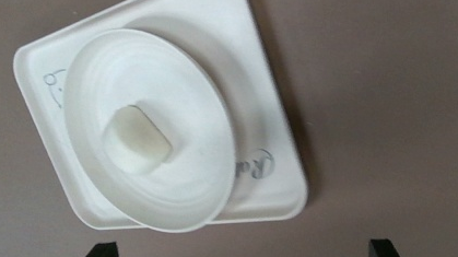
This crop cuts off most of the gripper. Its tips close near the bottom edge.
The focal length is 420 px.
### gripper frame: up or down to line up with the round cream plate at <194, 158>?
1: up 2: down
2

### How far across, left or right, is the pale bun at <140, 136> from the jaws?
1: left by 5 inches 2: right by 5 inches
1

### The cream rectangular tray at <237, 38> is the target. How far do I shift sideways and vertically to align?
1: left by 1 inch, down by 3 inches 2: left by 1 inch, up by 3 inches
2

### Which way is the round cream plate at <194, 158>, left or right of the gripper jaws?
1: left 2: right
1

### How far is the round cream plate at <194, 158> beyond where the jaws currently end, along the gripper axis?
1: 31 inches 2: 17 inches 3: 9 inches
3

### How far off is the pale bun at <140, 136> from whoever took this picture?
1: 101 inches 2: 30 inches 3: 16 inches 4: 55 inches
3

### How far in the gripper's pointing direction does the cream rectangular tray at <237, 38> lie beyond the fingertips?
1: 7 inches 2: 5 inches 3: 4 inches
1

